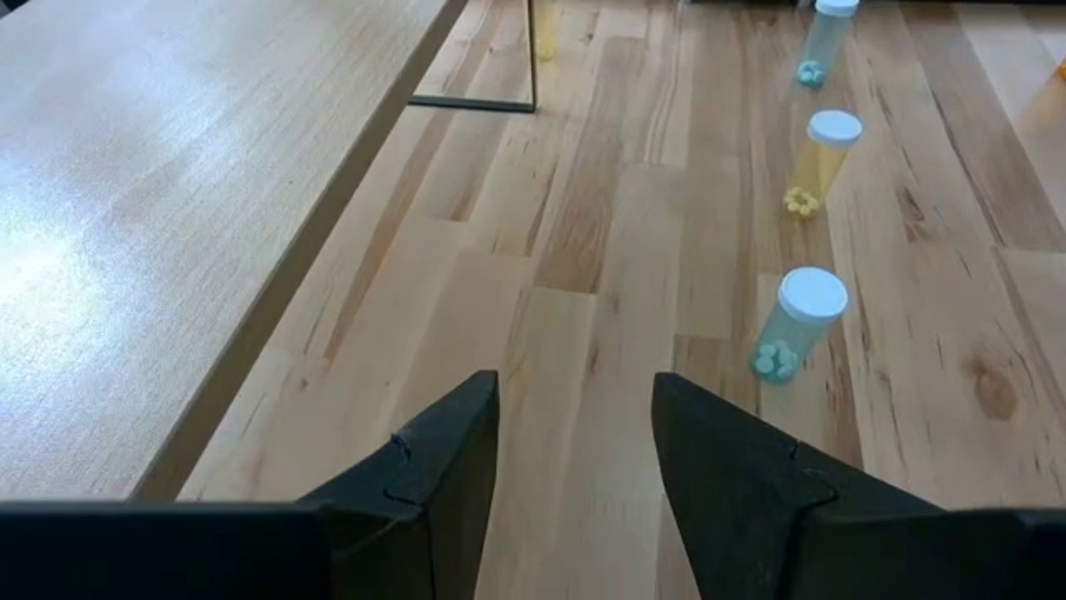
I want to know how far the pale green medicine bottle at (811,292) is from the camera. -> It's 9.0 in away.
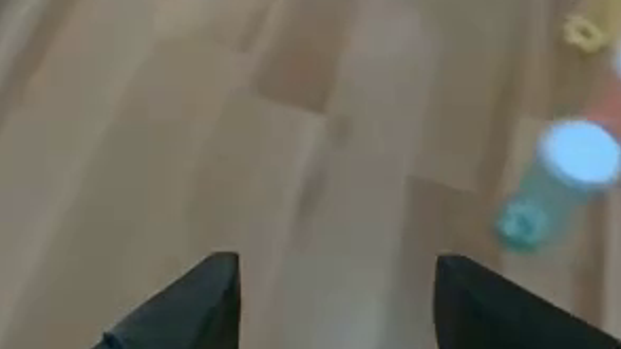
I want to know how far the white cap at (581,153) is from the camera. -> It's 9.5 in away.
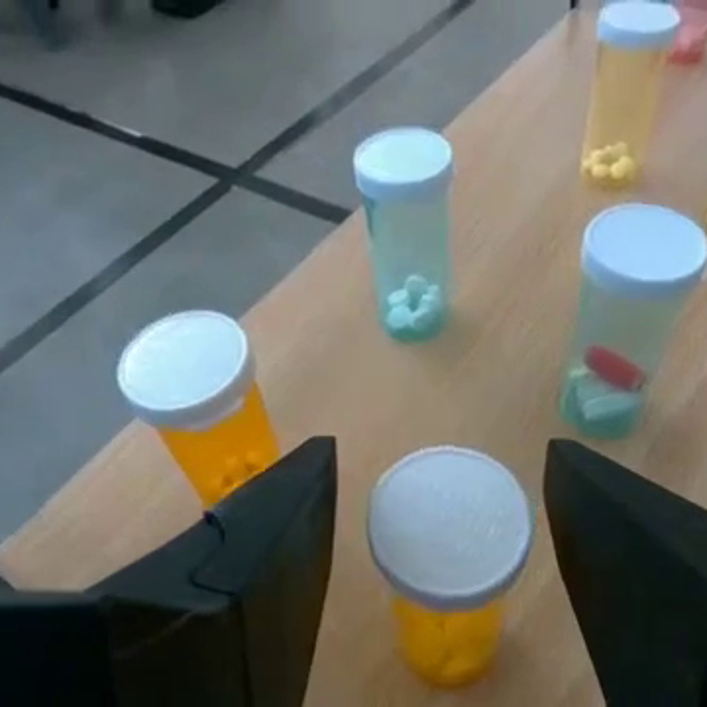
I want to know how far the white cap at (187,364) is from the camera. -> It's 4.9 in away.
